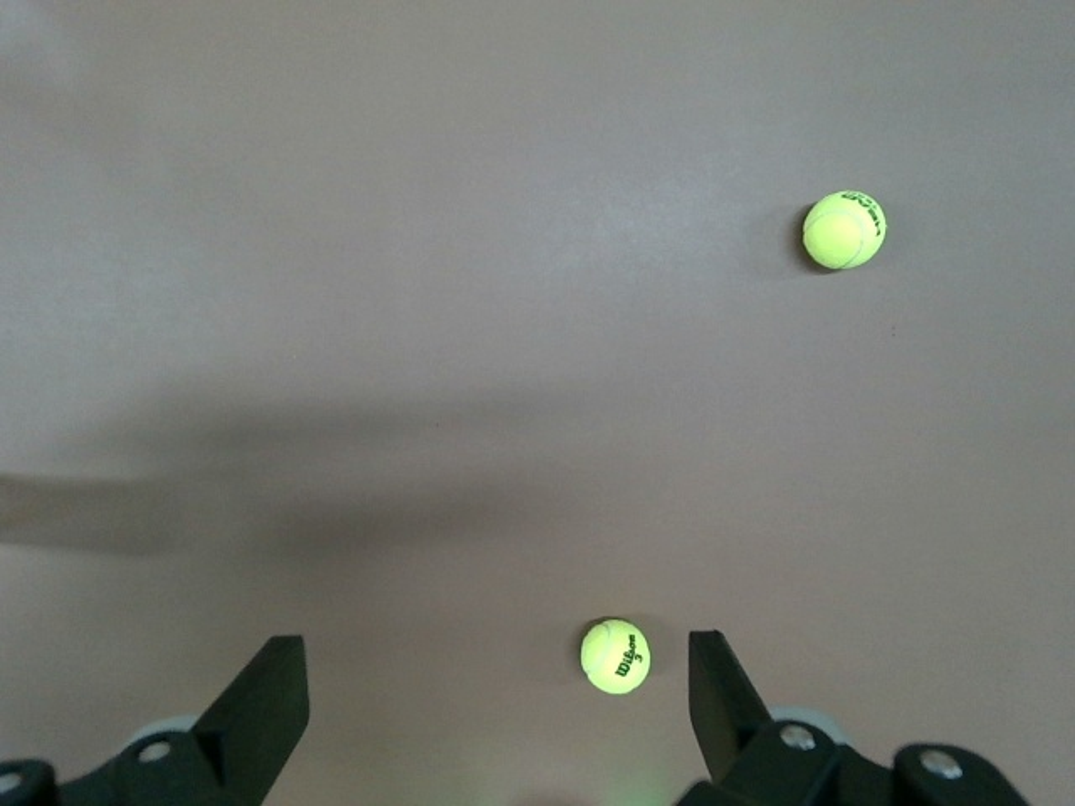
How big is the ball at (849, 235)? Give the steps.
Actual size: about 6.5 cm
Edge pixels: (817, 203), (871, 257)
Apparent size = sqrt((871 - 817)^2 + (257 - 203)^2) = 76 px
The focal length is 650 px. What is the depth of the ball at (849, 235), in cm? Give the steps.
Depth = focal length * actual size / apparent size = 650 * 6.5 / 76 = 55.6 cm
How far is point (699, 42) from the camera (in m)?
0.576
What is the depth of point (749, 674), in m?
0.678
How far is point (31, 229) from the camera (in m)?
0.616
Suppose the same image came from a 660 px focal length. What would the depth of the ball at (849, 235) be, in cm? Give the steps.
Depth = focal length * actual size / apparent size = 660 * 6.5 / 76 = 56.4 cm
